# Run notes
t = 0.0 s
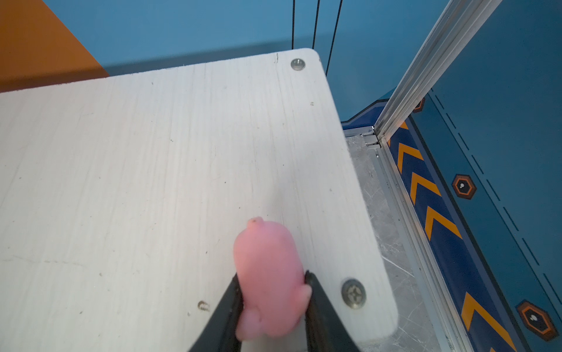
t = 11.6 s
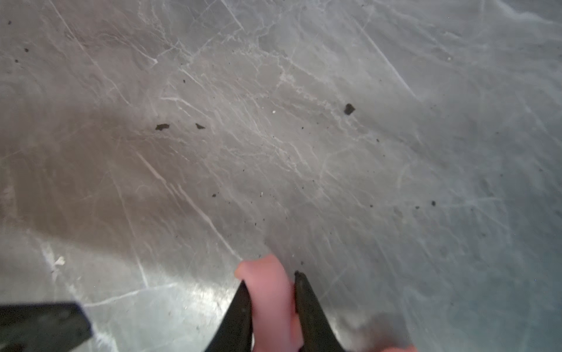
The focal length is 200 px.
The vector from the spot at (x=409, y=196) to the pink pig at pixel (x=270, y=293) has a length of 97 millimetres.
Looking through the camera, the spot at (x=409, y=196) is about 119 millimetres away.
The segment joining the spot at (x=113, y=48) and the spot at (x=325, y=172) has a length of 188 millimetres.
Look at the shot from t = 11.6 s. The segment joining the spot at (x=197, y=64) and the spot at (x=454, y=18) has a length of 176 millimetres.
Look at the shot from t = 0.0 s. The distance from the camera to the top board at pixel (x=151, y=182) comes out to 133 millimetres.
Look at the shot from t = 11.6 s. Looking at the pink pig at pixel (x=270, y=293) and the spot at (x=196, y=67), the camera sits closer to the pink pig at pixel (x=270, y=293).
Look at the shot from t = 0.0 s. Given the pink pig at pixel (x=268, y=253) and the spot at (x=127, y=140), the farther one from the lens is the spot at (x=127, y=140).
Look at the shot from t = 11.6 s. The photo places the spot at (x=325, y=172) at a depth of 126 millimetres.
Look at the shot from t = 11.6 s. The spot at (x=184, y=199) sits 136 millimetres from the camera.
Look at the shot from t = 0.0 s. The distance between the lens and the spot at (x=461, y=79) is 350 millimetres.
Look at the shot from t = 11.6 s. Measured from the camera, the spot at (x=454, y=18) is 127 millimetres away.
